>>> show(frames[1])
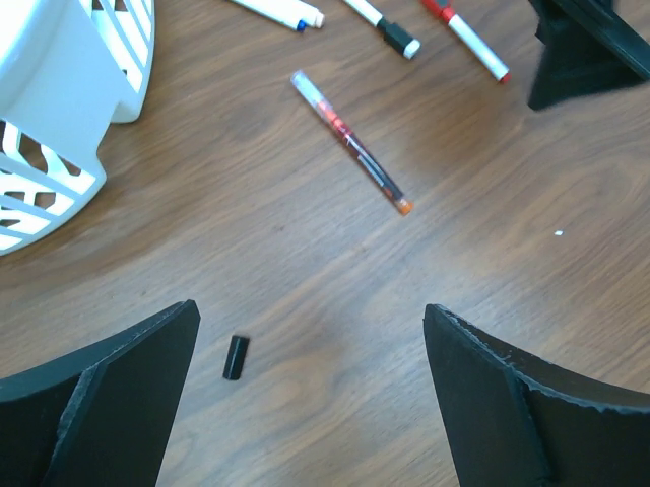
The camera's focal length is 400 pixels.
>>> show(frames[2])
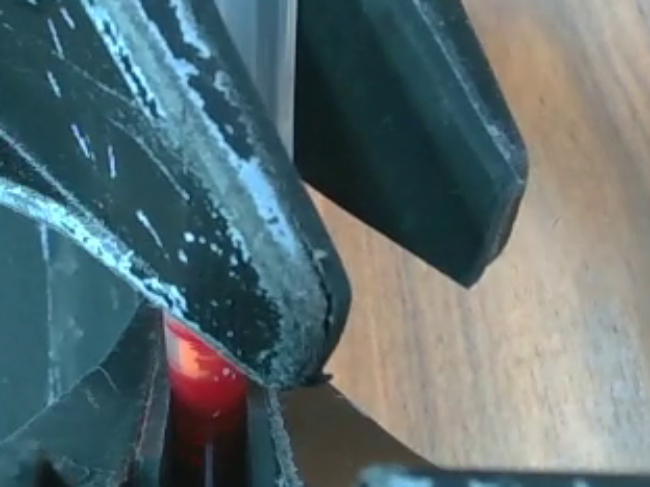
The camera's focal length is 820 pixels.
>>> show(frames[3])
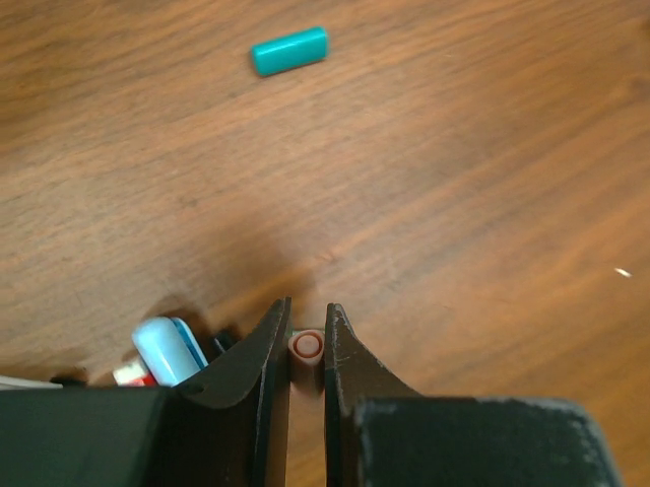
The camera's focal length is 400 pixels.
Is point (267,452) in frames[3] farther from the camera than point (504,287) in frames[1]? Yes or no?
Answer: no
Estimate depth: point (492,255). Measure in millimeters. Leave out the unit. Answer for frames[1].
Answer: 313
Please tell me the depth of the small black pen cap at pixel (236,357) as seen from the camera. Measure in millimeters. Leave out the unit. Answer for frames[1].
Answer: 282
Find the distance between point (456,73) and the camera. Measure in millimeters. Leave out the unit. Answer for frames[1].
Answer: 337
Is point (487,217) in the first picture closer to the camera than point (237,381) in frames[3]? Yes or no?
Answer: no
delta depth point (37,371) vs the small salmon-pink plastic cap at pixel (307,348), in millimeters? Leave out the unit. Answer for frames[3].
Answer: 37
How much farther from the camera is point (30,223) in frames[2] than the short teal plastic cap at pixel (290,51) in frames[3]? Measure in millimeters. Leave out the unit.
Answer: 260
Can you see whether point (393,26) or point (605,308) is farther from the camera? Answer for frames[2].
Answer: point (605,308)
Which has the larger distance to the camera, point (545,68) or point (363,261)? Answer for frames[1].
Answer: point (363,261)
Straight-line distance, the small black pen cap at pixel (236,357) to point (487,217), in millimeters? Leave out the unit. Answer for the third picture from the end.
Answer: 222
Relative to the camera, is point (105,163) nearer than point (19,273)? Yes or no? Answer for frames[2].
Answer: yes
